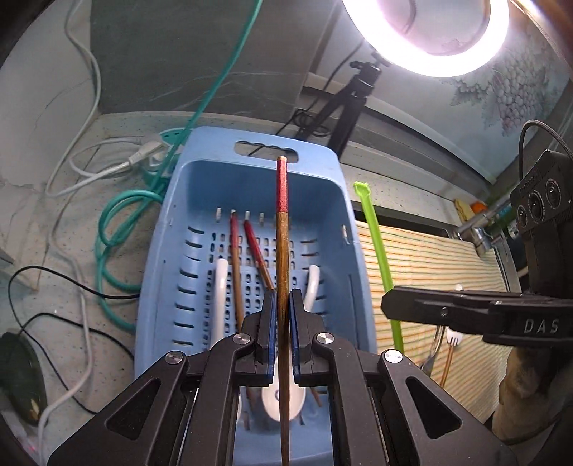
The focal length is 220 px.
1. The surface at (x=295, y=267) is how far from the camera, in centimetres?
25.6 cm.
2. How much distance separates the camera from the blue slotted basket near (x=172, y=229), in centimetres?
17.6 cm.
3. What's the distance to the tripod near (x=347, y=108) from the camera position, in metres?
0.244 m.
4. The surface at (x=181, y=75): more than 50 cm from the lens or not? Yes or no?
No.
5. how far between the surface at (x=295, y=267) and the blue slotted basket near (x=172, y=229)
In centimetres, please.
14.4 cm.
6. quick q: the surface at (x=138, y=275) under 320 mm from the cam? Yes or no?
Yes.
